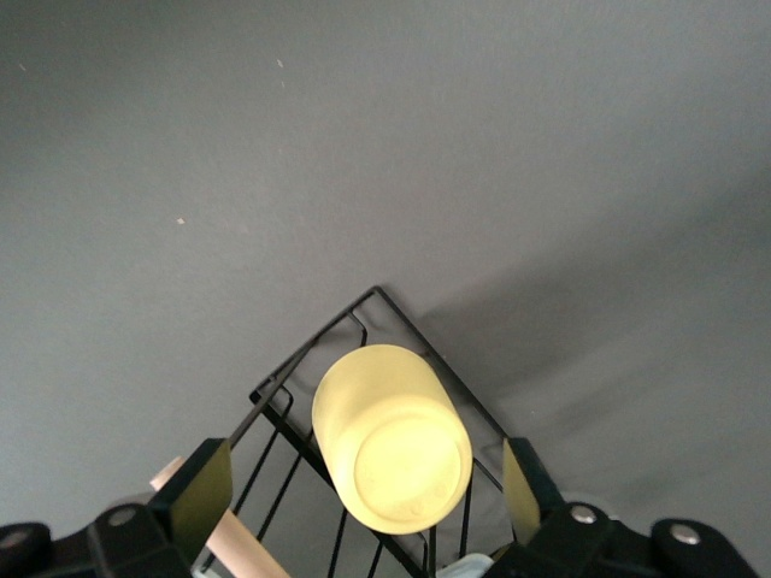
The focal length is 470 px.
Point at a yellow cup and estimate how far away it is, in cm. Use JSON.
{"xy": [392, 440], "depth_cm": 17.7}
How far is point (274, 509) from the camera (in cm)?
37.0
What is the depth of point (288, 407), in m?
0.352
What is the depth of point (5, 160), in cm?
33.5
